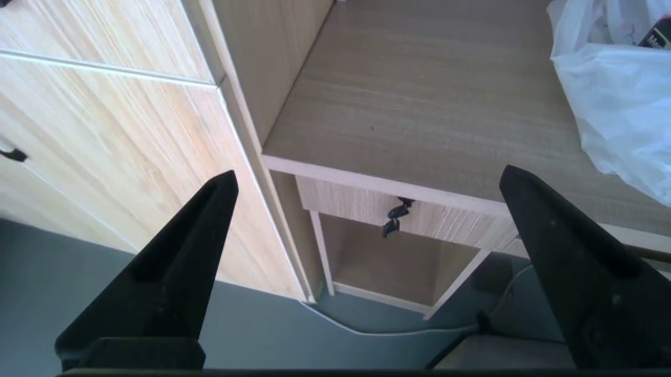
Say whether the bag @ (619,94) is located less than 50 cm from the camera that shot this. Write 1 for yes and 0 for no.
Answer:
1
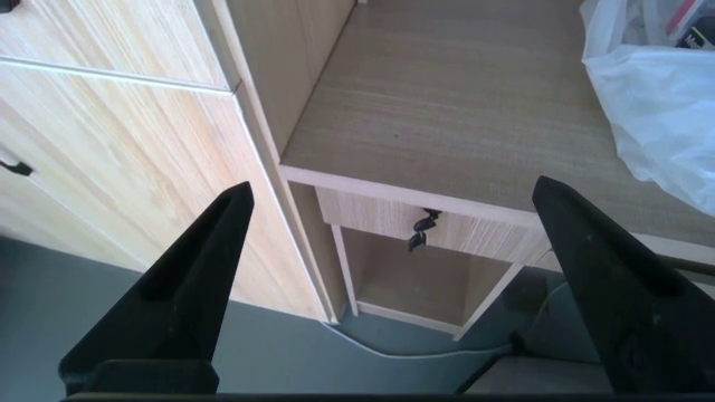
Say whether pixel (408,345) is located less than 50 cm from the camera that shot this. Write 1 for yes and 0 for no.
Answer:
0
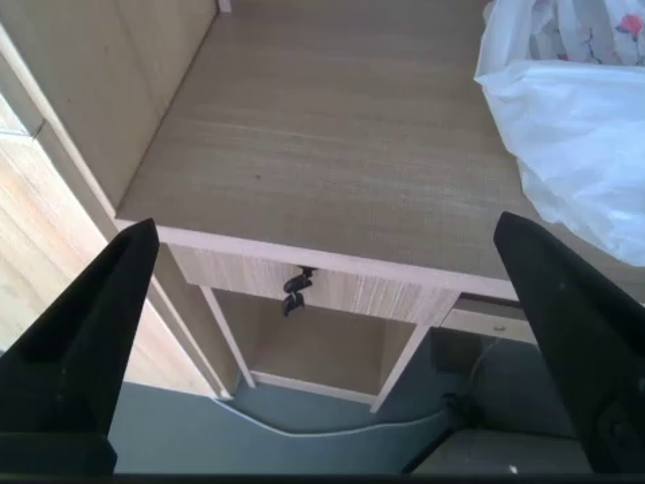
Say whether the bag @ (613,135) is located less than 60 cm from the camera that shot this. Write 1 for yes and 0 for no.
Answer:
1
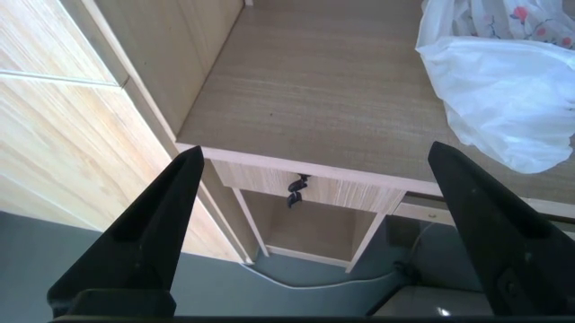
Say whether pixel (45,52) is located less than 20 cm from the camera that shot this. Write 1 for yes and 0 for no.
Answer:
0
